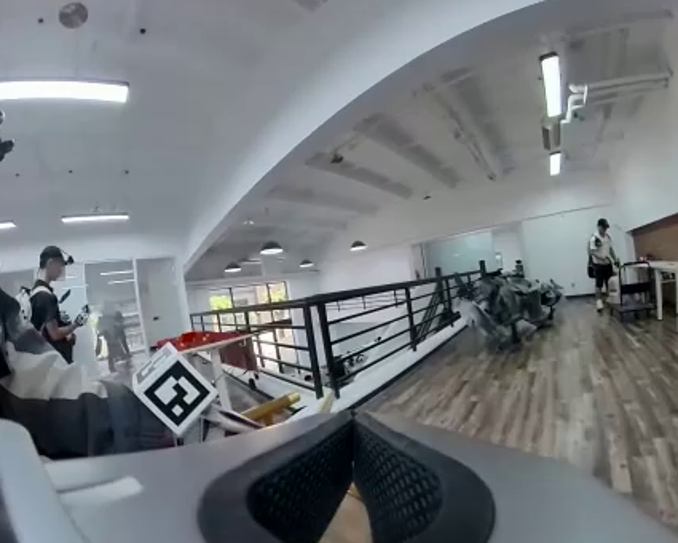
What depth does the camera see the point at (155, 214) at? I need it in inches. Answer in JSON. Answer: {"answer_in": 183}
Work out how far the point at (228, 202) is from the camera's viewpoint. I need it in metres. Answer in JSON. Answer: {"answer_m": 2.77}
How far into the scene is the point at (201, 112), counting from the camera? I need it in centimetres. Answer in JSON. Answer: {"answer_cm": 277}
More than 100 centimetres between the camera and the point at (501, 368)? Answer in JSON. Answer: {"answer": true}
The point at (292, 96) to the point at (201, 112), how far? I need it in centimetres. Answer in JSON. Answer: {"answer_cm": 190}
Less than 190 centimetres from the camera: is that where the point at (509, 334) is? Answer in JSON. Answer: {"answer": false}
